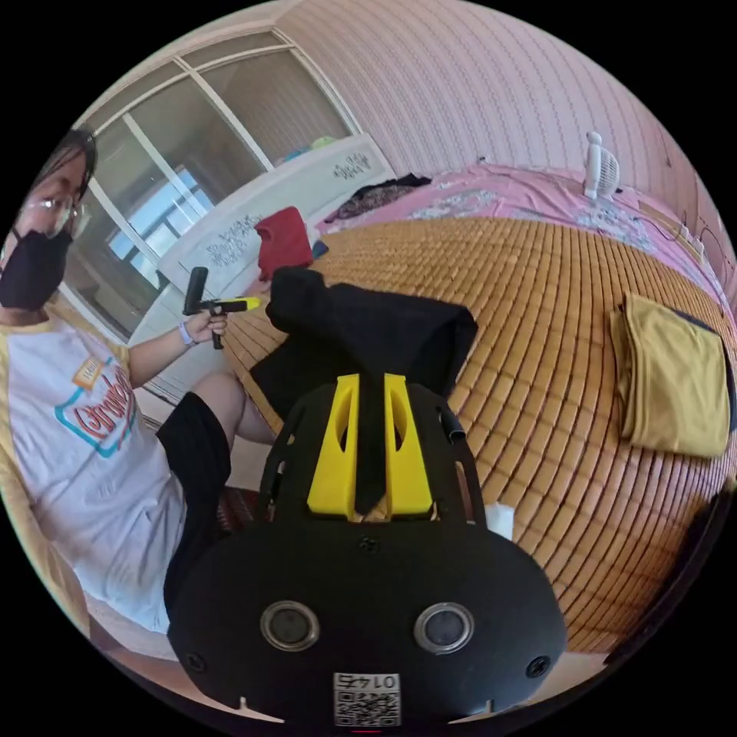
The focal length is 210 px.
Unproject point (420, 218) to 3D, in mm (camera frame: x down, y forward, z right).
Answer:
(-591, 671, 193)

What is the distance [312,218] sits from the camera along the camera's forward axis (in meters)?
1.203

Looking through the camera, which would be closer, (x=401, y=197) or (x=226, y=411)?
(x=226, y=411)

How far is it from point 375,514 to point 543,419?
23.9 cm

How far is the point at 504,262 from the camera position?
37.0 centimetres

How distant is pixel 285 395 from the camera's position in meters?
0.419

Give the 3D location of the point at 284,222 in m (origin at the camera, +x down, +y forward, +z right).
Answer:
(-0.650, 0.736, -0.360)

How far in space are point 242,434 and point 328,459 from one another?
618 millimetres

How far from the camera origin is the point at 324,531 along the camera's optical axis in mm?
46

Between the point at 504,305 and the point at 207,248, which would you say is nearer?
the point at 504,305

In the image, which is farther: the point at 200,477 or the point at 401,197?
the point at 401,197

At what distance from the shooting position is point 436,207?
688 mm

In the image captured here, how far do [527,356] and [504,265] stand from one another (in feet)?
0.810

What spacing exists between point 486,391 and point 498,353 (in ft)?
0.209

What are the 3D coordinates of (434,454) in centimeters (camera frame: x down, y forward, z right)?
(2.9, 7.2, 2.3)

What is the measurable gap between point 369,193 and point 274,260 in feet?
2.481

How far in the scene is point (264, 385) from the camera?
0.476m

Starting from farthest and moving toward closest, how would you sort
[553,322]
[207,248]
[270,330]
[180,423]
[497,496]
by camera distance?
[207,248] > [270,330] > [180,423] > [553,322] > [497,496]

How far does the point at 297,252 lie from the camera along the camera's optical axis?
0.760m

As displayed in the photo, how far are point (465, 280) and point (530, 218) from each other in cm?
38.5

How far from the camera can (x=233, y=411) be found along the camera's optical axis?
50.5 cm

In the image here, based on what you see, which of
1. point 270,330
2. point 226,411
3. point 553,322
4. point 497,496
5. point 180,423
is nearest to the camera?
point 497,496

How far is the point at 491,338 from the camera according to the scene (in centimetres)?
29.4
